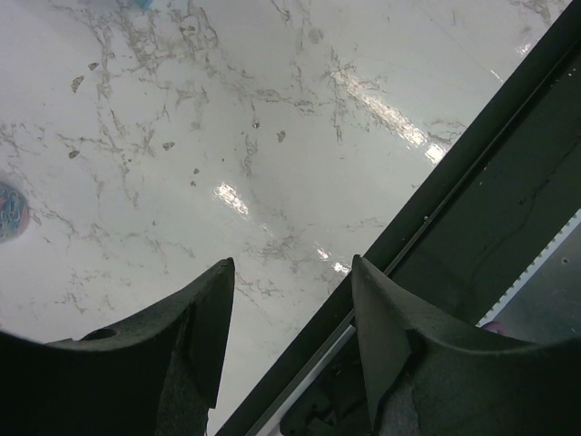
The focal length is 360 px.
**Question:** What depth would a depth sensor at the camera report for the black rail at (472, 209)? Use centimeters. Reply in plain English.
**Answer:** The black rail at (472, 209) has a depth from the camera of 36.3 cm.

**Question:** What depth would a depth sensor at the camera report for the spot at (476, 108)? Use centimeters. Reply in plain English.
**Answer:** The spot at (476, 108) has a depth from the camera of 34.4 cm.

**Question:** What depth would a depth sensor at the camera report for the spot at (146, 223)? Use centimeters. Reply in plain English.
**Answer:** The spot at (146, 223) has a depth from the camera of 34.1 cm.

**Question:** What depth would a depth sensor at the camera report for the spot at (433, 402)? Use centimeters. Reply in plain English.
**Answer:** The spot at (433, 402) has a depth from the camera of 6.2 cm.

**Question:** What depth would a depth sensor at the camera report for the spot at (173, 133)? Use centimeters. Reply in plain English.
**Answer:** The spot at (173, 133) has a depth from the camera of 32.4 cm.

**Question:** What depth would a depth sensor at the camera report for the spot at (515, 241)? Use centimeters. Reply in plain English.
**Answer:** The spot at (515, 241) has a depth from the camera of 37.3 cm.

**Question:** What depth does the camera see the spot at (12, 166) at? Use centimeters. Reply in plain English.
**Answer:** The estimated depth of the spot at (12, 166) from the camera is 31.9 cm.

